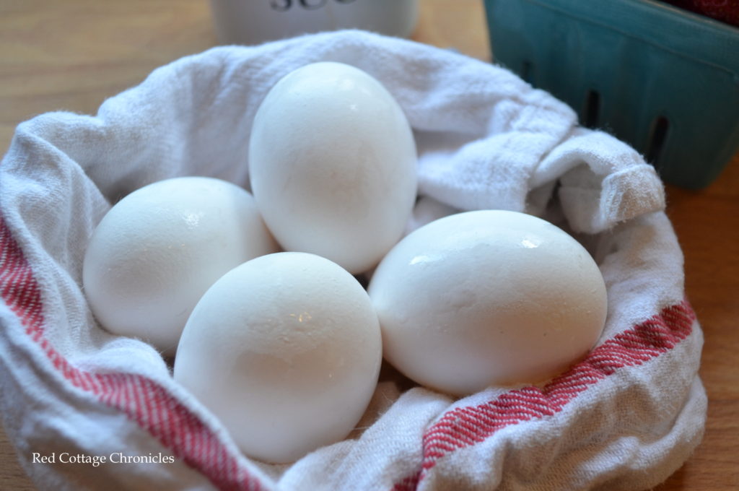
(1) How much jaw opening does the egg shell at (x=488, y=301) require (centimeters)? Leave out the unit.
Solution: 4.1
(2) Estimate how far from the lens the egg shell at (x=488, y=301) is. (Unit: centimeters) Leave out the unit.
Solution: 23.8
